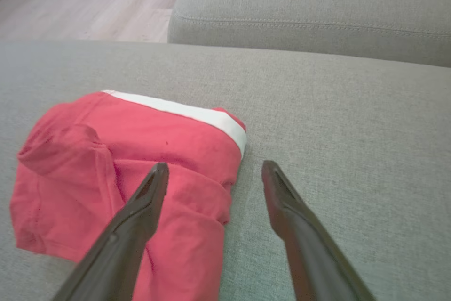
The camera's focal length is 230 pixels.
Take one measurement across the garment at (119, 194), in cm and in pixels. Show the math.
Real size ≈ 15.5 cm
Opposite edges: (16, 177), (228, 213)
Apparent size = √((228 - 16)² + (213 - 177)²) = 215 px
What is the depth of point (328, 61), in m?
0.285
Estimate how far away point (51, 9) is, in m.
1.302
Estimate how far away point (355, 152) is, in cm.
19.7
